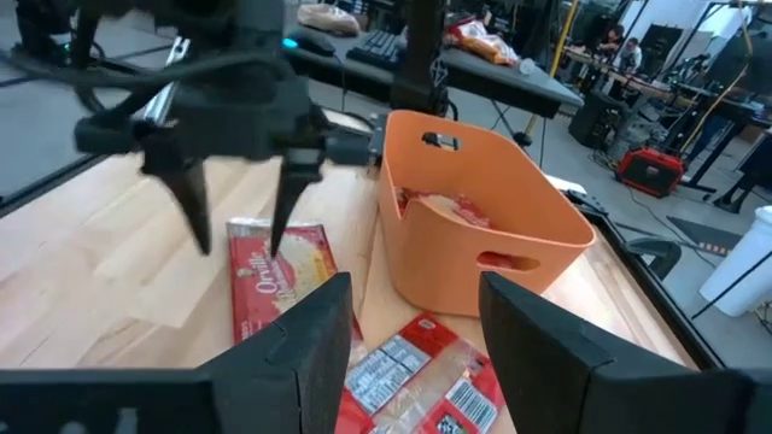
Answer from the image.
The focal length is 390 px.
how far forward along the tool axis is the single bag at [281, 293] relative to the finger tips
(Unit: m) 0.218 m
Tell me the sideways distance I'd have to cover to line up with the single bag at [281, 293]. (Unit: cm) 10.5 cm left
